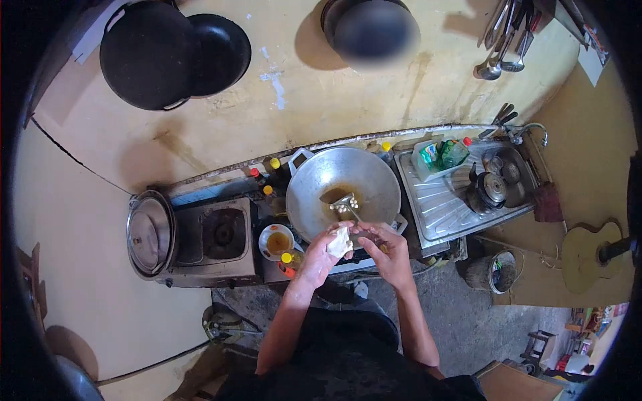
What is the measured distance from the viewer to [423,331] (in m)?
0.321

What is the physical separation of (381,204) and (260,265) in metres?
0.567

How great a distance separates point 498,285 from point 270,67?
1966mm

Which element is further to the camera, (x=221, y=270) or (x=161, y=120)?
(x=221, y=270)

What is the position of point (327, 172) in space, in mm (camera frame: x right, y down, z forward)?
(-7, -111, 789)

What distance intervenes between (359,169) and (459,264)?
4.269ft

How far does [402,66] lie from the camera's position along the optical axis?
451 mm

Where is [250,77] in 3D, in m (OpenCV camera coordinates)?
(-0.201, -0.316, 0.425)

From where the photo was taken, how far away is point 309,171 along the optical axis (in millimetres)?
761

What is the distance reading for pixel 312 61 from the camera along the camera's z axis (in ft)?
1.380

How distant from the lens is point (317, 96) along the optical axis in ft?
1.747

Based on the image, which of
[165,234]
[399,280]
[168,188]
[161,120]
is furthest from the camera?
[168,188]

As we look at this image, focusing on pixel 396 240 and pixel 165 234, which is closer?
pixel 396 240

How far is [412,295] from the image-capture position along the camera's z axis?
0.334 m

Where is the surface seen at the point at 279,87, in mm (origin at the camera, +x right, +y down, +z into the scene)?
(-133, -305, 478)

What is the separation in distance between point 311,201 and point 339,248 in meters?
0.387

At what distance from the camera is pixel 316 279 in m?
0.367

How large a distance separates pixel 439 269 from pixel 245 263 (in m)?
1.363

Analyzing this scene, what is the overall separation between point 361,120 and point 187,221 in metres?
0.853

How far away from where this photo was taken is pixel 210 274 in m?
0.740

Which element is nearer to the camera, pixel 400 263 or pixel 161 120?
pixel 400 263

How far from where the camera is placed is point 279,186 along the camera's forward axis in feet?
2.613

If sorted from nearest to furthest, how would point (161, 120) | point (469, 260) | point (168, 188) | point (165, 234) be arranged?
point (161, 120), point (165, 234), point (168, 188), point (469, 260)
